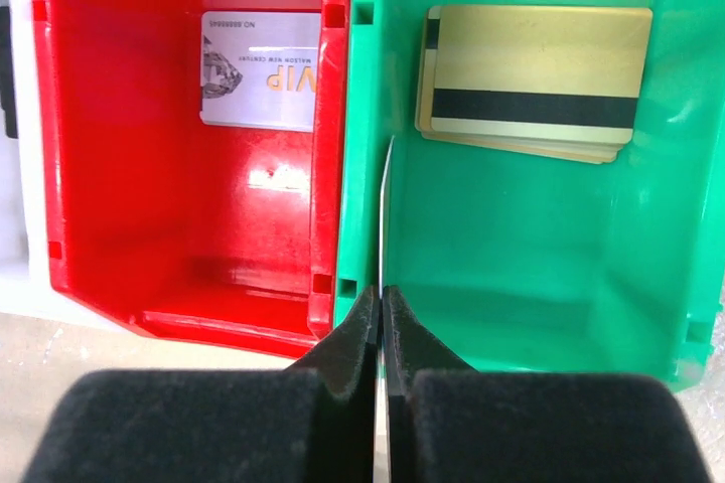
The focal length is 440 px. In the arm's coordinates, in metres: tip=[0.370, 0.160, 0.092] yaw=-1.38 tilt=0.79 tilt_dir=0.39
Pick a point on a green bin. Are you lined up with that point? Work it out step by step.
Green bin: at (557, 257)
Where the gripper would land if it went straight down: (413, 259)
Error right in the picture ≈ 0.071 m
Error up in the picture ≈ 0.003 m
Picture right, in the arm's axes = (cos(yaw), sin(yaw)) = (cos(-1.38), sin(-1.38)) = (0.190, -0.982)
Picture up, in the arm's axes = (-sin(yaw), cos(yaw)) = (0.982, 0.190)
Move = error right · picture right + error up · picture up = 0.071 · (0.190, -0.982) + 0.003 · (0.982, 0.190) = (0.016, -0.069) m
New position = tip + move = (0.370, 0.160) + (0.016, -0.069) = (0.386, 0.091) m
Distance to move = √(0.016² + (-0.069)²) = 0.071 m
Lined up (within 0.02 m)? 0.071 ≥ 0.02, so no
